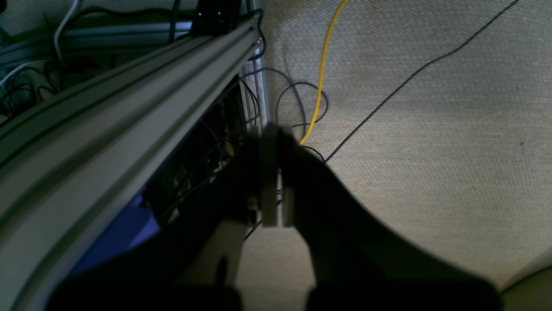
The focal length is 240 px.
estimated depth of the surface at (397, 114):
0.572 meters.
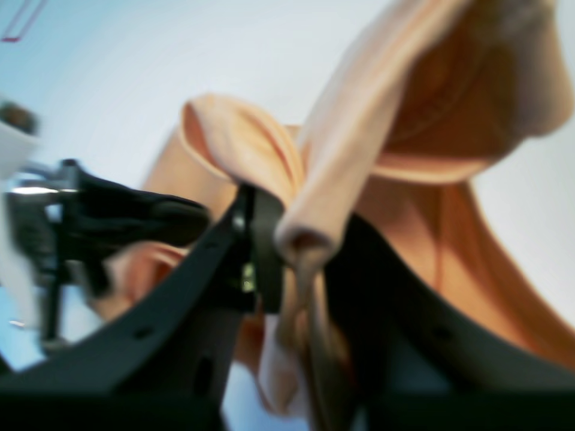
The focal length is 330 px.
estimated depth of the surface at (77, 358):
0.052 meters.
